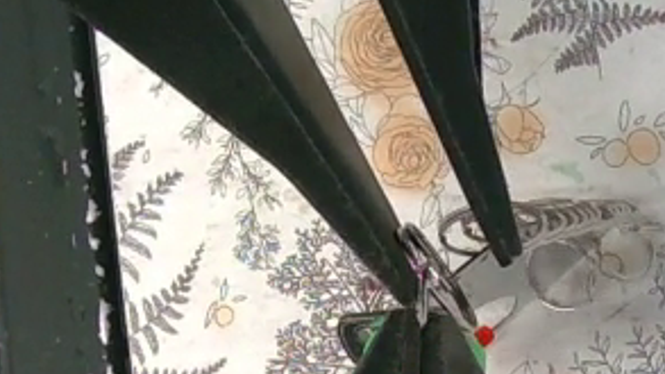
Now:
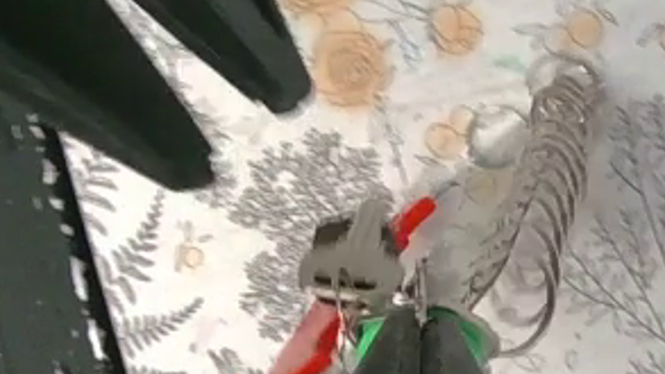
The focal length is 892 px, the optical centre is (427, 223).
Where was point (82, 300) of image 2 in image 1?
[104, 344]
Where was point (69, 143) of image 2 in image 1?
[116, 185]
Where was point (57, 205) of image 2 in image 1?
[94, 244]
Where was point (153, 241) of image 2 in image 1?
[185, 294]
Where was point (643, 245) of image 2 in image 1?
out of view
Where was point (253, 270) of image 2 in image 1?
[284, 338]
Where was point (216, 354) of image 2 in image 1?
out of view
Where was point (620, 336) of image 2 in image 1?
out of view
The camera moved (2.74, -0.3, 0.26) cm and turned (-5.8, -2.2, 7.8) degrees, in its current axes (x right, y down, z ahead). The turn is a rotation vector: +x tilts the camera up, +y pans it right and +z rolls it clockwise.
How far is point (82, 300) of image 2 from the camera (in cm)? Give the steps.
Match in image 1: (104, 344)
Lens distortion: small
With the camera's turn undone = (104, 344) rotated by (5.8, 2.2, -7.8) degrees = (158, 292)
Parallax in x = 158 - 82 = 76 px
Pixels from centre = 158 - 427 = -269 px
Depth = (focal length * move right - pixels from centre * move ahead) / parallax = (892 * 2.74 - (-269) * 0.26) / 76 = (2444.08 - (-69.94)) / 76 = 2514.02 / 76 = 33.1 cm
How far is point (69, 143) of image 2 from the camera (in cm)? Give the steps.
Match in image 1: (116, 185)
Lens distortion: small
With the camera's turn undone = (116, 185) rotated by (5.8, 2.2, -7.8) degrees = (143, 135)
Parallax in x = 143 - 69 = 74 px
Pixels from centre = 143 - 427 = -284 px
Depth = (focal length * move right - pixels from centre * move ahead) / parallax = (892 * 2.74 - (-284) * 0.26) / 74 = (2444.08 - (-73.84)) / 74 = 2517.92 / 74 = 34.0 cm
